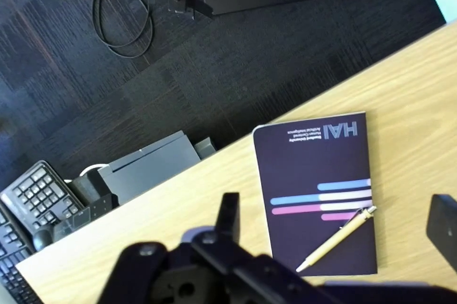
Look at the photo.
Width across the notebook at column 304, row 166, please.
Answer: 13.5 centimeters.
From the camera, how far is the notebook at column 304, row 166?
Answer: 43.0 centimeters.
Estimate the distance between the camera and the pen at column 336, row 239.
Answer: 44.7 centimeters.
